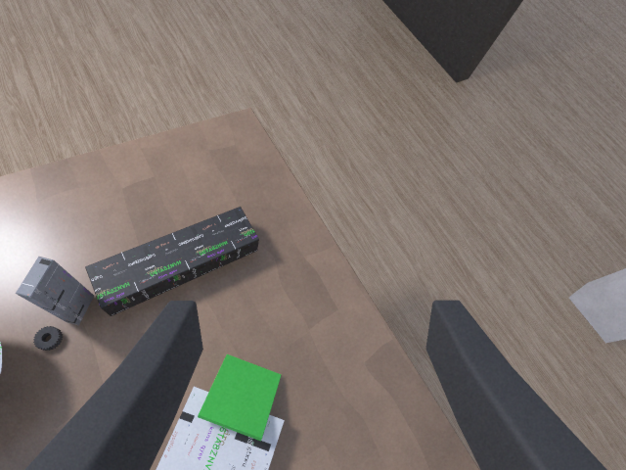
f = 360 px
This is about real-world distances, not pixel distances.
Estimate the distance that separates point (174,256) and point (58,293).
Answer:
About 12 cm
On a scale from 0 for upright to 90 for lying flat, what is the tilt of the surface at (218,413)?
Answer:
About 63 deg
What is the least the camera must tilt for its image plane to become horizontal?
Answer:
About 29 deg
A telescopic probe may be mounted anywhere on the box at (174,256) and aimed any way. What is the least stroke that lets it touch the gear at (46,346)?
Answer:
About 5 cm
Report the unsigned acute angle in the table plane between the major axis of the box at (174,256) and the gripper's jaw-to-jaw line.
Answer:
About 31 deg
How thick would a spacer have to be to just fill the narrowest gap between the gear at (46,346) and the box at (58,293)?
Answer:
About 1 cm
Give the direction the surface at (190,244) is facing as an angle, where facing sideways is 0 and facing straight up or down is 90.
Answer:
About 90 deg
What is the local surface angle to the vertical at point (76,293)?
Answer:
About 0 deg
